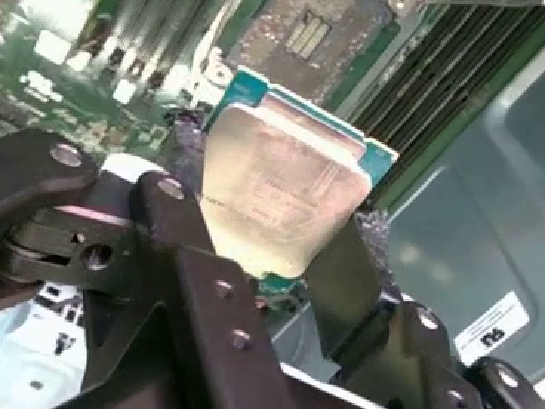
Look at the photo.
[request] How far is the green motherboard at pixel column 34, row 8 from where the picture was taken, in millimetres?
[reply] about 258mm
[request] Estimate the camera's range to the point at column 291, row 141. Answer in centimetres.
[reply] about 13.9cm
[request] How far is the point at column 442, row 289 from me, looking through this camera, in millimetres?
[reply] about 252mm
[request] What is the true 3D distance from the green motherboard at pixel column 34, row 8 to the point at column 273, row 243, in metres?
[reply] about 0.176m
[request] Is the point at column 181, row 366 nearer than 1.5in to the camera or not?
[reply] no
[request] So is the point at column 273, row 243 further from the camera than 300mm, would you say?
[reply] no
